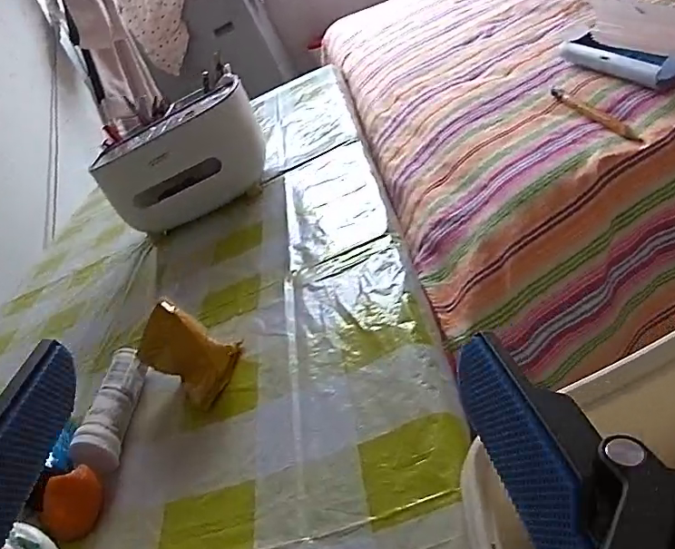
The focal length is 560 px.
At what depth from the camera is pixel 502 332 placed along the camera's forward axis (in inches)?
14.05

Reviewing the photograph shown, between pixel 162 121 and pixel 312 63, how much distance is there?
7.167ft

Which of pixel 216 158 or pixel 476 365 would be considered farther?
pixel 216 158

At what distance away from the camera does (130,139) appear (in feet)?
2.15

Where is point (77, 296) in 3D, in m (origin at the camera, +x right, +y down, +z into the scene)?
(-0.308, 0.033, 0.618)

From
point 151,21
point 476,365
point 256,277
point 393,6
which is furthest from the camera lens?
point 151,21

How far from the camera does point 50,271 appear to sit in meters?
0.75

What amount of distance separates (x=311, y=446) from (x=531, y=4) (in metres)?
0.76

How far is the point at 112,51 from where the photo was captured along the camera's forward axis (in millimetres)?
1714

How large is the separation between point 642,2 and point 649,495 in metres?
0.50

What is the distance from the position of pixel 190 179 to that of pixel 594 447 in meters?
0.58

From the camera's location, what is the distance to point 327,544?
0.23 metres

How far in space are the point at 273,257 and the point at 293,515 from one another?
27.5cm

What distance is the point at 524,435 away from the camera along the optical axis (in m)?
0.09

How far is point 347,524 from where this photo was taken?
234mm

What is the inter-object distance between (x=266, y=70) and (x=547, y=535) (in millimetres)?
2300

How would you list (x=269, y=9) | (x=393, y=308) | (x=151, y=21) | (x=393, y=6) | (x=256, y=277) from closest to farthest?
(x=393, y=308)
(x=256, y=277)
(x=393, y=6)
(x=151, y=21)
(x=269, y=9)

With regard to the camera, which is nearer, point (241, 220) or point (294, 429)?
point (294, 429)

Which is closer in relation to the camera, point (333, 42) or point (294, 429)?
point (294, 429)

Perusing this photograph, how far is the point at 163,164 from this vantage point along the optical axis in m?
0.59

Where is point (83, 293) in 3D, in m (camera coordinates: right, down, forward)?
(-0.299, 0.029, 0.618)

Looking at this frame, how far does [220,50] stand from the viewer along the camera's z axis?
2.11m

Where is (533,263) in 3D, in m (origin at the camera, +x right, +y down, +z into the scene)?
(0.132, -0.004, 0.362)
